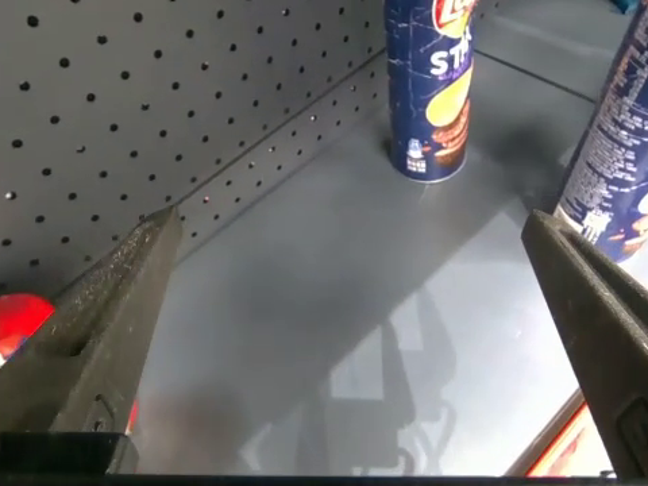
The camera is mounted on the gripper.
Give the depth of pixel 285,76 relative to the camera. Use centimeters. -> About 35.1 centimeters from the camera.
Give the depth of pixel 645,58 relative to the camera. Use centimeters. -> About 20.4 centimeters from the camera.
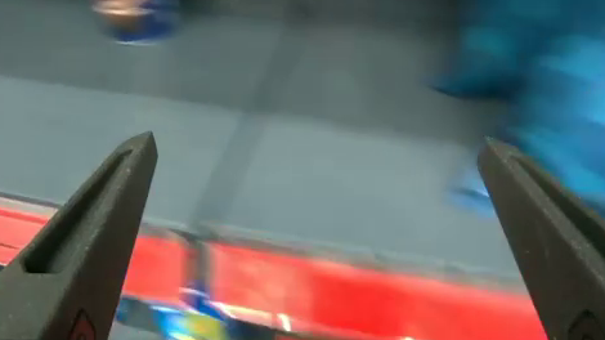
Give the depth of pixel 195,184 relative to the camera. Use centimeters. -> About 28.4 centimeters from the camera.
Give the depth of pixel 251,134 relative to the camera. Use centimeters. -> About 32.1 centimeters from the camera.
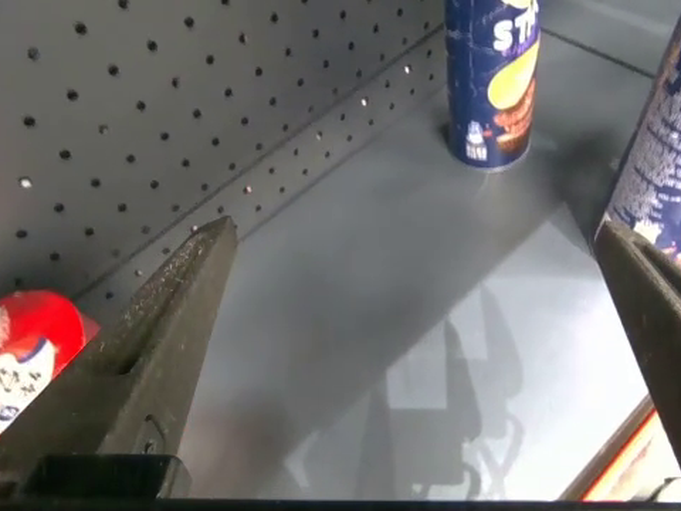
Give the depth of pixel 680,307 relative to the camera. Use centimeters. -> About 8.6 centimeters from the camera.
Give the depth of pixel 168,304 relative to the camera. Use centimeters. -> About 9.4 centimeters from the camera.
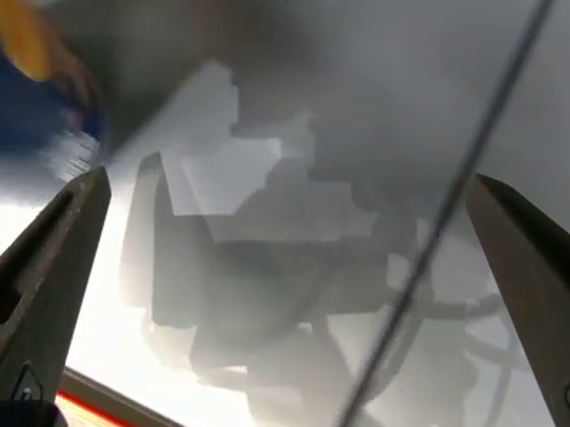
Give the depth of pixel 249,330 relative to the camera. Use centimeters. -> About 18.2 centimeters from the camera.
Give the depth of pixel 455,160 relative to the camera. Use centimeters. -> About 20.3 centimeters from the camera.
